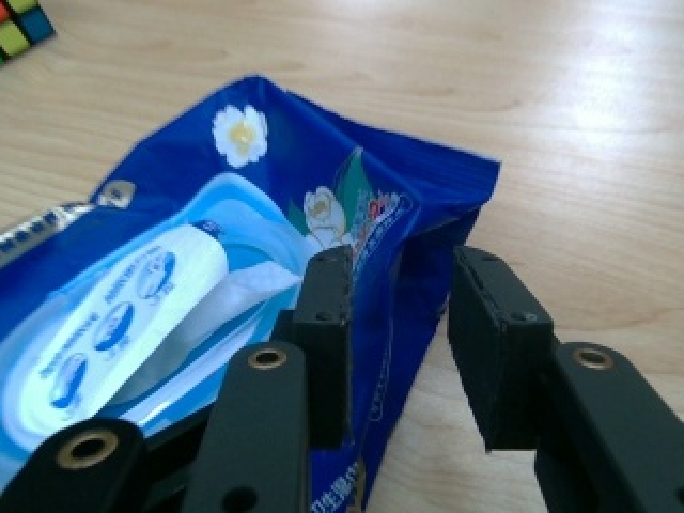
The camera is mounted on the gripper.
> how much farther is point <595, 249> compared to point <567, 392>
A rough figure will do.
By about 4 in.
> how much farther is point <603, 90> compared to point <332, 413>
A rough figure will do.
By about 6 in.
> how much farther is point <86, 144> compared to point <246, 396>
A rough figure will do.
By about 7 in.
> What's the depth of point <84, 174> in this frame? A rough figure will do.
Estimated at 9 in.
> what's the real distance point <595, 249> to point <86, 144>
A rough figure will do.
I get 9 in.
